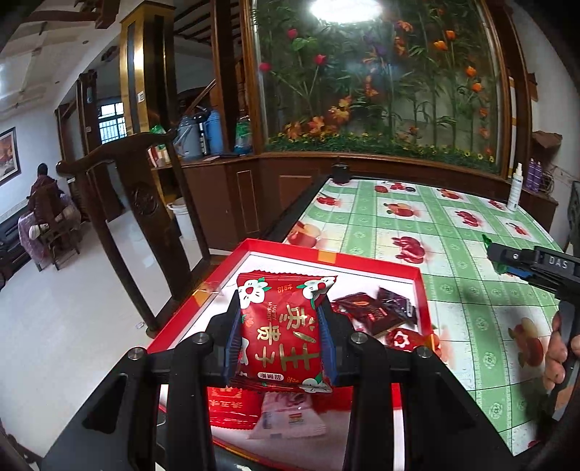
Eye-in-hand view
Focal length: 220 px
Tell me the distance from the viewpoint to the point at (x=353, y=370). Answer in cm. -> 6.4 centimetres
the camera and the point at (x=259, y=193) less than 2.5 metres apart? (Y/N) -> Y
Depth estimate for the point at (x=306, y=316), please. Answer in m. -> 0.101 metres
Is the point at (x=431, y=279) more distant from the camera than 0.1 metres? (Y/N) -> Y
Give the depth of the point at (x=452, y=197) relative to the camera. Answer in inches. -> 21.6 inches
